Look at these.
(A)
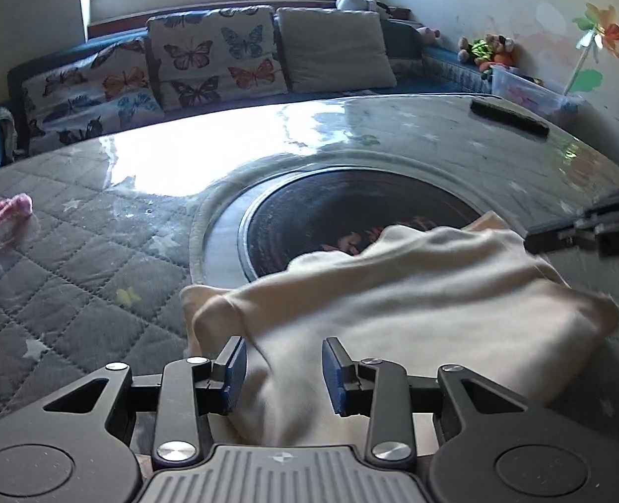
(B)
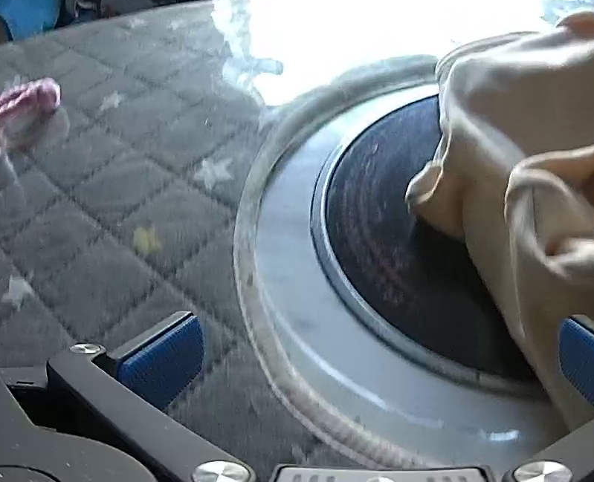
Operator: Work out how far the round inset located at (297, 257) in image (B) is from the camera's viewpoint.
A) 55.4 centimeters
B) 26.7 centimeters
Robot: B
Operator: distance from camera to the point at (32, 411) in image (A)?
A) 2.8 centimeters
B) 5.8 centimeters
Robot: B
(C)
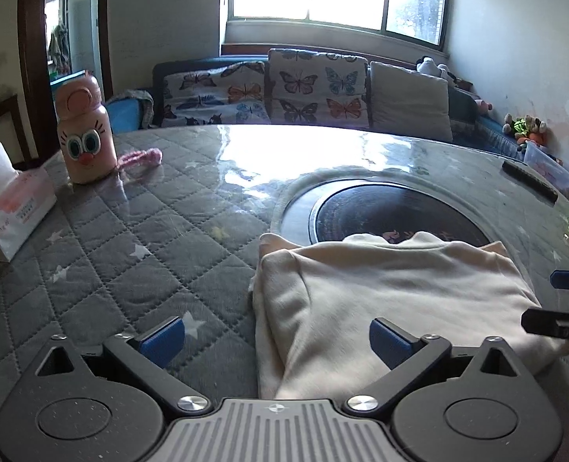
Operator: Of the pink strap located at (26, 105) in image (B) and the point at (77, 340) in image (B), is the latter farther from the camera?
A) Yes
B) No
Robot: B
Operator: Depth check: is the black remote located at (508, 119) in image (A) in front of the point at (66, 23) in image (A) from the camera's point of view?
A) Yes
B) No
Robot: A
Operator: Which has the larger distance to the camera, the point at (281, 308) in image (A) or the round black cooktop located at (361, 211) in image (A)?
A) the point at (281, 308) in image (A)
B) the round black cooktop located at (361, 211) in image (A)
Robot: B
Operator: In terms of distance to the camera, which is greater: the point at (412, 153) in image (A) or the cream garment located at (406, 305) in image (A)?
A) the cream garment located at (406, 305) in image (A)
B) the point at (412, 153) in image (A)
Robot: B
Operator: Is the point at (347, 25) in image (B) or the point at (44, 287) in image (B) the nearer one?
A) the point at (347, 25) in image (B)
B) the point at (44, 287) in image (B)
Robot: B
